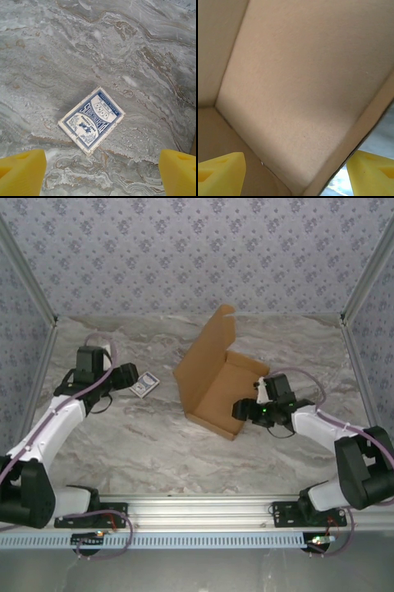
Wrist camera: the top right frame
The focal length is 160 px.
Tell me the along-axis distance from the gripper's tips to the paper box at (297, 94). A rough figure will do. Roughly 6cm ahead of the tips.
